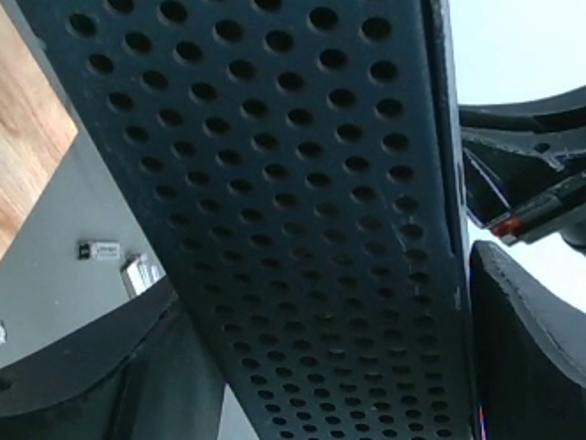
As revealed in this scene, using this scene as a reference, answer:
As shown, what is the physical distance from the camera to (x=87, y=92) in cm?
7.9

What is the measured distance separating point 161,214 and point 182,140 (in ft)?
0.045

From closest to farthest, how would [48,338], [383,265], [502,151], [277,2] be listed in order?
[277,2], [383,265], [502,151], [48,338]

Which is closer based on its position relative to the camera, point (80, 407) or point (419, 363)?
point (80, 407)

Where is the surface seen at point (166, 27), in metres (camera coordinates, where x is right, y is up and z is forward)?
(-0.013, 0.020, 0.071)

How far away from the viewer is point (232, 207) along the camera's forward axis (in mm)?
90

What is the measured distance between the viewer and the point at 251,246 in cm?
9.6

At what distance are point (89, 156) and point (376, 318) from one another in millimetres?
494

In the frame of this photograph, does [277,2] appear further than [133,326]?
No

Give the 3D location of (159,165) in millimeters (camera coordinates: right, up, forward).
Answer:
(-16, 7, 87)

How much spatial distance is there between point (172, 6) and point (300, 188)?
0.027 metres

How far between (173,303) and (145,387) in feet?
0.075

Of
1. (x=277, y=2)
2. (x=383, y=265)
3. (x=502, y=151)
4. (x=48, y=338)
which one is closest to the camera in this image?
(x=277, y=2)

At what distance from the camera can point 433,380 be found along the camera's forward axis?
116 millimetres

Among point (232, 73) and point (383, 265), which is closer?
point (232, 73)

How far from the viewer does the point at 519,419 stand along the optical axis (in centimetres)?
9.6

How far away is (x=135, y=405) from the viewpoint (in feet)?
0.275

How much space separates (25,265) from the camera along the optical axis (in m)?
0.486

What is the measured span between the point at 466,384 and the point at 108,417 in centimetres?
6.4

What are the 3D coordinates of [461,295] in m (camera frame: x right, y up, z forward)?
(0.024, -0.011, 0.099)

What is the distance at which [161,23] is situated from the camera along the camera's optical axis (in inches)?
2.79

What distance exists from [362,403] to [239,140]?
0.062m

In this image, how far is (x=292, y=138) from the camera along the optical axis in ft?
0.263
